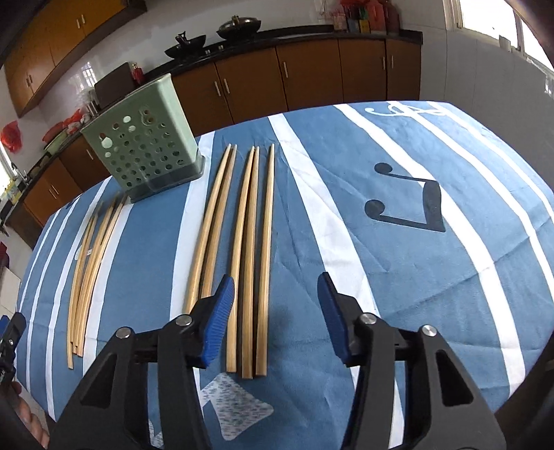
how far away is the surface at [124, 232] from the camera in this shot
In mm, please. Close to 233 millimetres.
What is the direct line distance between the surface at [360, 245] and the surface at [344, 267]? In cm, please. Somewhere around 2.5 centimetres.
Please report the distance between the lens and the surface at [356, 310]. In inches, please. 3.3 inches.
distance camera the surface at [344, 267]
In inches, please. It's roughly 6.1 inches from the lens.
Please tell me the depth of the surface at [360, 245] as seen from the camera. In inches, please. 6.4 inches, roughly.
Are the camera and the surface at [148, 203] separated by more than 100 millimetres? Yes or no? yes
